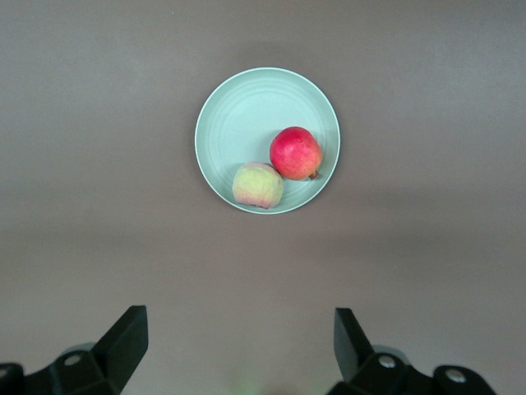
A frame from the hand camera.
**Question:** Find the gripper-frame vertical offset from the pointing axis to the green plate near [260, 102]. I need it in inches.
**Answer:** up: 6.7 in

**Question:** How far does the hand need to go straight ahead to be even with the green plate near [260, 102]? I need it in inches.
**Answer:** 14.0 in

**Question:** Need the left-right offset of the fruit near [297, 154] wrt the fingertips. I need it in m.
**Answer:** right: 0.059 m

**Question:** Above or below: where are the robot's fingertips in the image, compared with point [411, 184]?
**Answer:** below

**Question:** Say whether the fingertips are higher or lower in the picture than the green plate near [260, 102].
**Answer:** lower

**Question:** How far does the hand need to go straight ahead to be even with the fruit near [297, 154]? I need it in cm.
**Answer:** 29.7 cm

